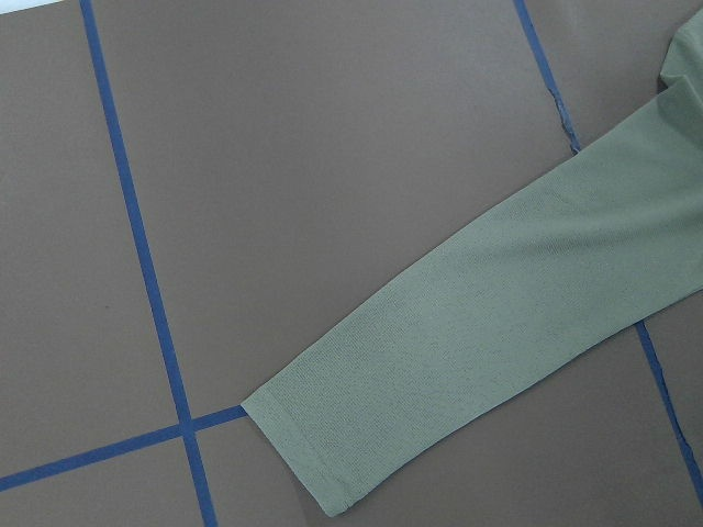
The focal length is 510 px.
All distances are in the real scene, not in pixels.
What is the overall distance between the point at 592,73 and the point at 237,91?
1.109 ft

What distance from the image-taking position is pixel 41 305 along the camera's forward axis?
415 mm

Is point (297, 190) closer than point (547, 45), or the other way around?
point (297, 190)

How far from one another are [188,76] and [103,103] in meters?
0.077

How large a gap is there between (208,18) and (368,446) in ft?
1.332

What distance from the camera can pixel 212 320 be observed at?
425 mm

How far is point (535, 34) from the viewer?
0.495 metres

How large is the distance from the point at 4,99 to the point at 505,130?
17.54 inches

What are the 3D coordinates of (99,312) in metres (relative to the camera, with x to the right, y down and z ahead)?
(-0.207, 0.038, 0.418)

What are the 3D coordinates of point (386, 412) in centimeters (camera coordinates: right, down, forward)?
(2.8, 12.1, 42.4)

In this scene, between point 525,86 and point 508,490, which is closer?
point 508,490

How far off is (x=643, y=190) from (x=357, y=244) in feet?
0.897

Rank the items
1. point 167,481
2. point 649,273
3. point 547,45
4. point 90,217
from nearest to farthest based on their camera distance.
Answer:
point 167,481 → point 90,217 → point 649,273 → point 547,45

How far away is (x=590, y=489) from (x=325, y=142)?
1.229 feet

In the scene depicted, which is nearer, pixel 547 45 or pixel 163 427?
pixel 163 427

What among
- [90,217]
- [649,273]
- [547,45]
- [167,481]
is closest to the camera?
[167,481]

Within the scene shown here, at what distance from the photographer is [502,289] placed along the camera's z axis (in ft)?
1.477

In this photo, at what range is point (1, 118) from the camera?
0.437 m

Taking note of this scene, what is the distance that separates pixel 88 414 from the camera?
405 millimetres

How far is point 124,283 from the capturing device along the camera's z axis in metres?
0.424

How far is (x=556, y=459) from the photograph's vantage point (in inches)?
16.93

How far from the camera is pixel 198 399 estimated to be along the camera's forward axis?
414mm

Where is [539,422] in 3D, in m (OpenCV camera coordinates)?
(0.160, 0.132, 0.434)
